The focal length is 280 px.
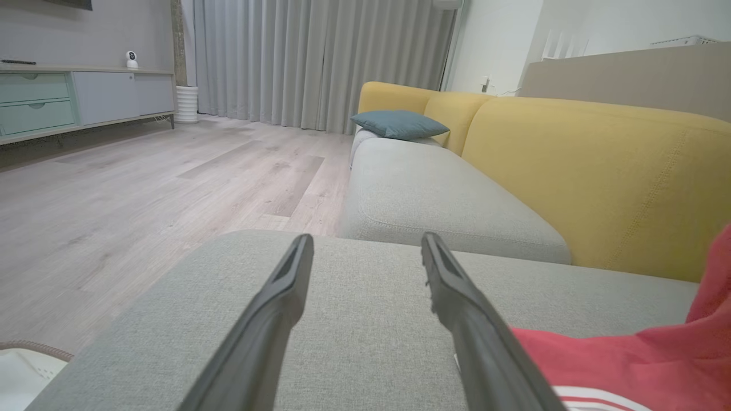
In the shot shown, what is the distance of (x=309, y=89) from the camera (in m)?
3.513

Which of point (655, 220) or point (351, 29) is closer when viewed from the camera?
point (655, 220)

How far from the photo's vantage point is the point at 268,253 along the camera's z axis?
1.337ft

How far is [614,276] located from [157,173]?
2.010 meters

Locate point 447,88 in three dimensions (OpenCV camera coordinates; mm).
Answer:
(943, -1485, 3184)

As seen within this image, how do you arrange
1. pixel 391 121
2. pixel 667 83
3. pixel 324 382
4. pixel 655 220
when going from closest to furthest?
pixel 324 382 < pixel 655 220 < pixel 667 83 < pixel 391 121

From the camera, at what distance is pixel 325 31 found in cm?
325.7

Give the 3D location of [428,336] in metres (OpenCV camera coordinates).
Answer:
(0.066, 0.124, 0.290)

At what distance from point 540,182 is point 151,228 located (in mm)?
1415

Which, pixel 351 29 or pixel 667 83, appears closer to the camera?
pixel 667 83

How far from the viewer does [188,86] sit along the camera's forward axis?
2.948 m

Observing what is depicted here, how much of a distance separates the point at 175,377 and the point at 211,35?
417.7 centimetres

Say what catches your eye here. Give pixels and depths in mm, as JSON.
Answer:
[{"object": "blue pillow", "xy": [400, 123], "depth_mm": 1701}]

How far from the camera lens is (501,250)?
0.650 metres

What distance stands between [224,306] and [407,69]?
375.7 centimetres

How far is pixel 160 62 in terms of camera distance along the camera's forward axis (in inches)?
105.75

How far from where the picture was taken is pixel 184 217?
1.179 meters

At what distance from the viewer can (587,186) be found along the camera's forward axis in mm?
710
